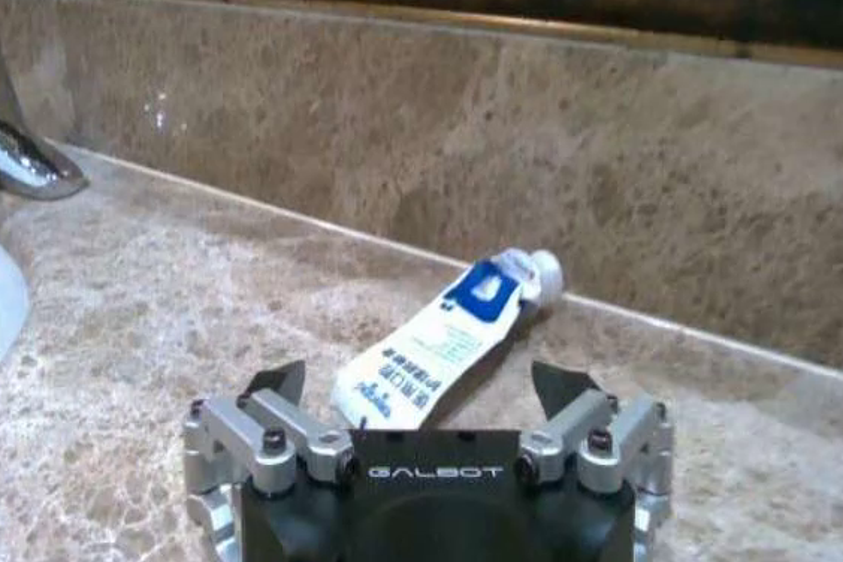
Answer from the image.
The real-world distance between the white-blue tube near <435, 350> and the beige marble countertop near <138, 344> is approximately 17 cm.
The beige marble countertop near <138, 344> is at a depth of 28 cm.
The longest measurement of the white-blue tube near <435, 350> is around 15 cm.
